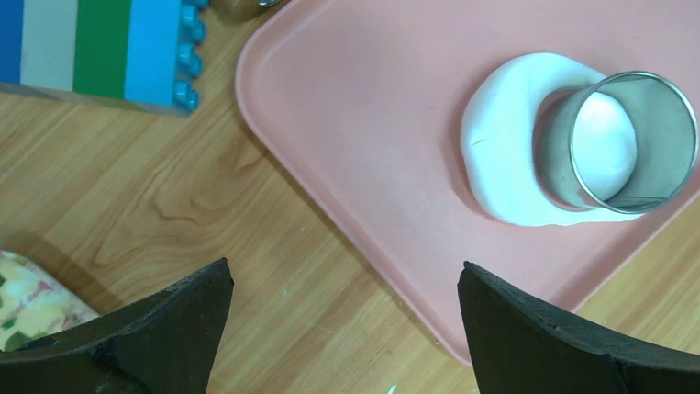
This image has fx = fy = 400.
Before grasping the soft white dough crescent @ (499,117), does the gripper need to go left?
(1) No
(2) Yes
(1) No
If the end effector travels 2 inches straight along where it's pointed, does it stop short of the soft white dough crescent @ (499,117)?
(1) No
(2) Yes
(2) Yes
